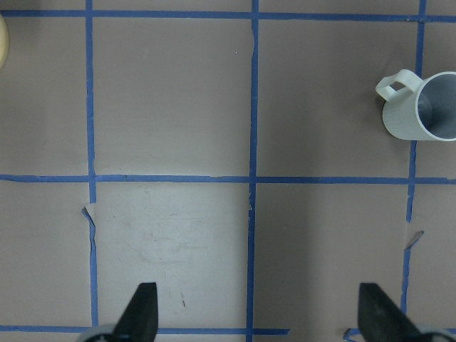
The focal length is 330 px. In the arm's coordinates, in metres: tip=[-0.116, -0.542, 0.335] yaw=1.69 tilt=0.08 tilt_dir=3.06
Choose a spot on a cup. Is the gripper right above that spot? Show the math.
Cup: pixel (432, 117)
Spot straight below the gripper: (236, 202)
Error right in the picture ≈ 0.287 m
Error up in the picture ≈ 0.120 m
Picture right, in the arm's axes = (cos(yaw), sin(yaw)) = (cos(1.69), sin(1.69)) = (-0.119, 0.993)
Picture up, in the arm's axes = (-sin(yaw), cos(yaw)) = (-0.993, -0.119)
Move = error right × picture right + error up × picture up = 0.287 × (-0.119, 0.993) + 0.120 × (-0.993, -0.119) = (-0.153, 0.271) m
New position = tip + move = (-0.116, -0.542) + (-0.153, 0.271) = (-0.269, -0.271) m
Distance to move = √((-0.153)² + 0.271²) = 0.311 m
Lined up (within 0.02 m)? 0.311 ≥ 0.02, so no
